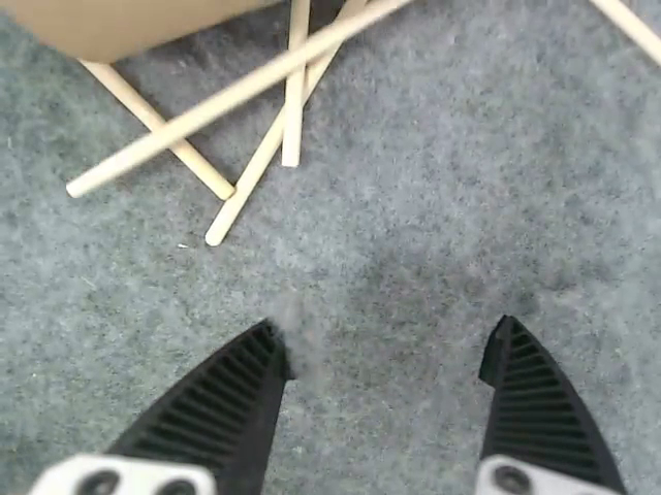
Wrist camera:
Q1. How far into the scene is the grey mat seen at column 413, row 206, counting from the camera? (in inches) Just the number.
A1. 6.7

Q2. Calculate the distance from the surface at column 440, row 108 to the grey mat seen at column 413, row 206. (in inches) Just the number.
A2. 1.4

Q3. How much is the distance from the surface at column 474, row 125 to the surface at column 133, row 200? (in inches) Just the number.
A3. 4.8

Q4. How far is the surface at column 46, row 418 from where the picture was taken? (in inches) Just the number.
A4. 6.3

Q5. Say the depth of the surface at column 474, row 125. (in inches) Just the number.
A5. 6.7

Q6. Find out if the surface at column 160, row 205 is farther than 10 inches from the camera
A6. No.

